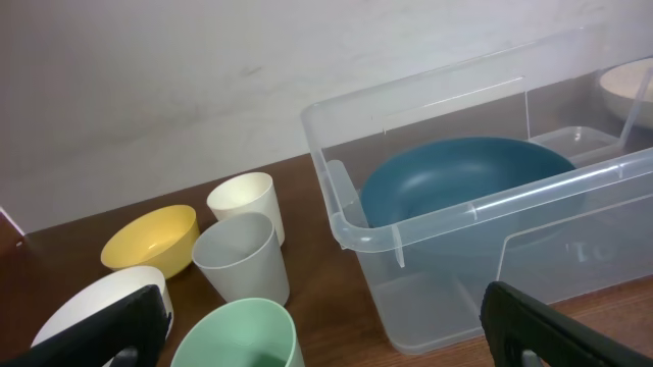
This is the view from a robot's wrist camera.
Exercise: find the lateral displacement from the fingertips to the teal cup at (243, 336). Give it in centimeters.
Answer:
left 5.9 cm
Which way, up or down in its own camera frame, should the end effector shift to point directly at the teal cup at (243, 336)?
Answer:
down
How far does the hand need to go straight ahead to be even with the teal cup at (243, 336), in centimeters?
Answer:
around 9.1 cm
